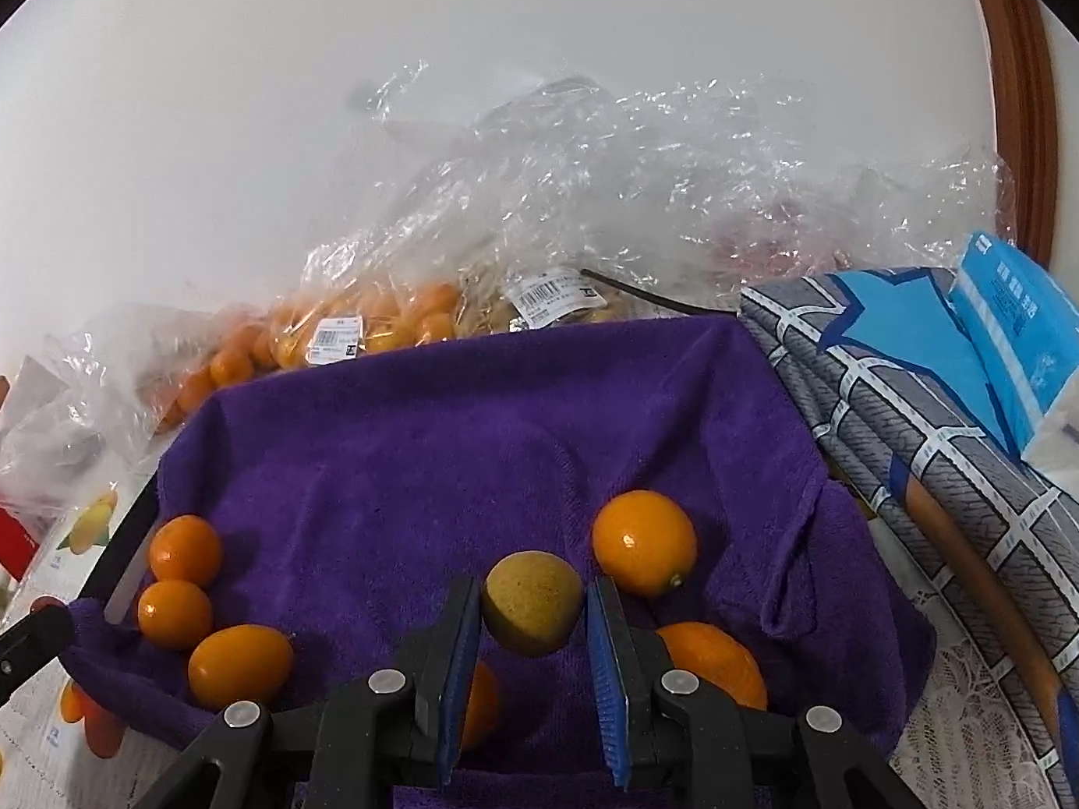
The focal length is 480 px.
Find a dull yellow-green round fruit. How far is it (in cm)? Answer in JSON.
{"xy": [534, 613], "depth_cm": 11.2}
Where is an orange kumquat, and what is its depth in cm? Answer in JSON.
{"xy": [645, 543], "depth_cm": 14.0}
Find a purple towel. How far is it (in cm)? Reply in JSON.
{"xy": [493, 453], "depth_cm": 22.0}
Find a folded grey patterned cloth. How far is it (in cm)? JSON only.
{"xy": [938, 469], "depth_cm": 11.6}
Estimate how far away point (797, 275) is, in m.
0.25
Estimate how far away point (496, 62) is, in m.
0.27
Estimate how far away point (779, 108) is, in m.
0.27
